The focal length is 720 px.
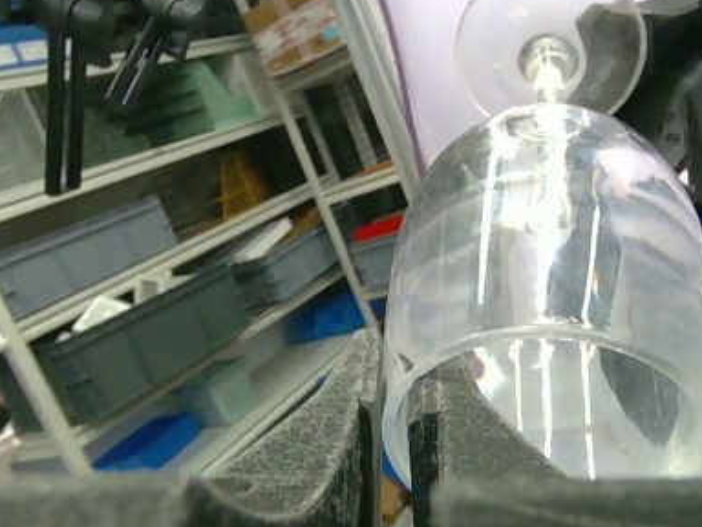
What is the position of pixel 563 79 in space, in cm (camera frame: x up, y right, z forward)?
(5.6, 6.5, 21.2)

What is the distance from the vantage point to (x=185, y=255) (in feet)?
7.686

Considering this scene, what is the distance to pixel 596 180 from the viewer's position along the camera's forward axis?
14.9 cm

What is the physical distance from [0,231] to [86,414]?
53.4 centimetres

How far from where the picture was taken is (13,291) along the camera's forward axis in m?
1.927

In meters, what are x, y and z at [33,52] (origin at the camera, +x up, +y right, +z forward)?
(0.597, -0.888, 2.130)

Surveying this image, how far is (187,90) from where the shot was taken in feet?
8.468

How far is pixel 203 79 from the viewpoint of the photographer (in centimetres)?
260.4

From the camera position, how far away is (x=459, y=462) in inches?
3.19

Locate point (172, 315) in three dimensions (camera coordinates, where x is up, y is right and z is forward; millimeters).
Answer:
(-148, -503, 2136)

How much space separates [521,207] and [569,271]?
0.064 ft

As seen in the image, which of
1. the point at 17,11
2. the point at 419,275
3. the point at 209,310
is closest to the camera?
the point at 419,275

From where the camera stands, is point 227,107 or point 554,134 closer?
point 554,134

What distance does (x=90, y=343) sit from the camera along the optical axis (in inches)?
76.16

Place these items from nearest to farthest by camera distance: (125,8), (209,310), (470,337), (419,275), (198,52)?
(470,337) < (419,275) < (125,8) < (209,310) < (198,52)

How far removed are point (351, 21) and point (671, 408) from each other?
725 mm

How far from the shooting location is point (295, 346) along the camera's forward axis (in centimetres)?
291.7

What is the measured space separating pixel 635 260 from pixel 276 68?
7.948 feet

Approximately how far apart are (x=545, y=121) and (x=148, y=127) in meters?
2.422

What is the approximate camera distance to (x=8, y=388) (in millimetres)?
2062

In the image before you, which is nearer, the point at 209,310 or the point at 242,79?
the point at 209,310

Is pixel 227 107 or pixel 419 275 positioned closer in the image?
pixel 419 275

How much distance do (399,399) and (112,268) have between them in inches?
84.66
